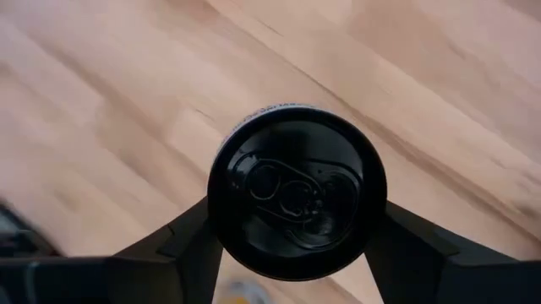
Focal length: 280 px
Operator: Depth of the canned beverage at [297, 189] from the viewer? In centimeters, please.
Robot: Approximately 8.1 cm.
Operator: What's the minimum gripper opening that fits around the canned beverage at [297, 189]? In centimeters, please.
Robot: Approximately 5.3 cm.
